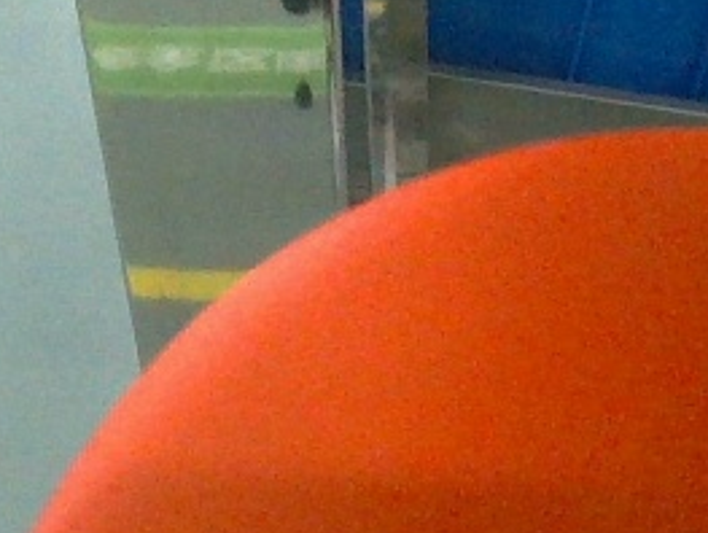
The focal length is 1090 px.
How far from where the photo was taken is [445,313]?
0.254ft

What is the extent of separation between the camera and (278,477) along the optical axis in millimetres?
73

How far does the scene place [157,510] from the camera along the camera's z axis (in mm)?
75

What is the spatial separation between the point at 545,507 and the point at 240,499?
20mm

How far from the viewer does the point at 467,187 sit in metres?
0.089

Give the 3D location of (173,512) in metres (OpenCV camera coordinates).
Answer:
(-0.012, 0.016, 0.074)

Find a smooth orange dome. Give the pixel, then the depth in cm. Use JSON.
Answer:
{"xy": [647, 523], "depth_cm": 6.5}

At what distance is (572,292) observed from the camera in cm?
7.6

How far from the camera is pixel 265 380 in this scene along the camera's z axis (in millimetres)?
78

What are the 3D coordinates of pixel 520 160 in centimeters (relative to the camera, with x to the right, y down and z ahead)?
(1.4, -0.9, 8.9)

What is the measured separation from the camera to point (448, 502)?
68 millimetres

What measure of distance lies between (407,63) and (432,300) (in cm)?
62.4

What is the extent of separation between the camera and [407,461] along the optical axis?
0.071 metres
